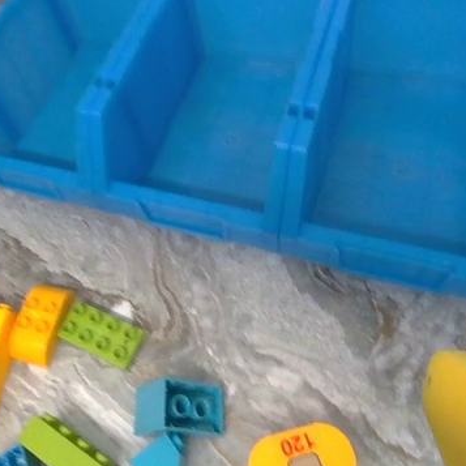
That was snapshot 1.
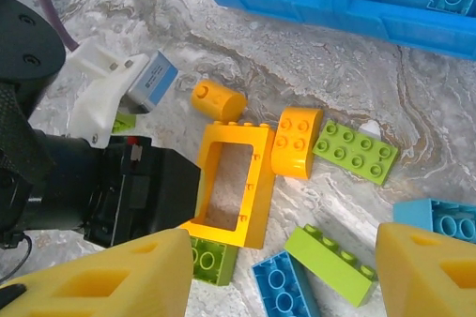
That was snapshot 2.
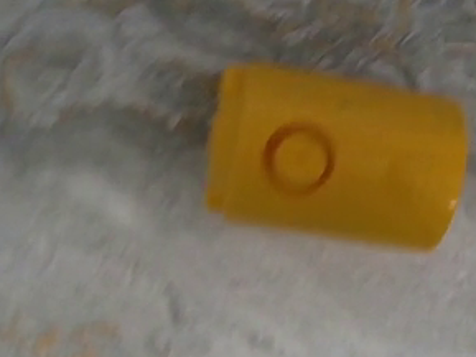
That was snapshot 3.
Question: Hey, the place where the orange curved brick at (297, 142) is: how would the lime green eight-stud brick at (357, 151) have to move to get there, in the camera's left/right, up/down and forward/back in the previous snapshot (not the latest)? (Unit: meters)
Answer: 0.048 to the left / 0.007 up / 0.009 forward

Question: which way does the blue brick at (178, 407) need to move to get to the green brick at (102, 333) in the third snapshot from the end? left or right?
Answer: left

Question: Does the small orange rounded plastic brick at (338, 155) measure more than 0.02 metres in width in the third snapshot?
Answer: yes

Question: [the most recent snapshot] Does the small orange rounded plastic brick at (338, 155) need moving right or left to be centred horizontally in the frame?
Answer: left

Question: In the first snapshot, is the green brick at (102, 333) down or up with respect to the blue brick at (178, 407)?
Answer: up

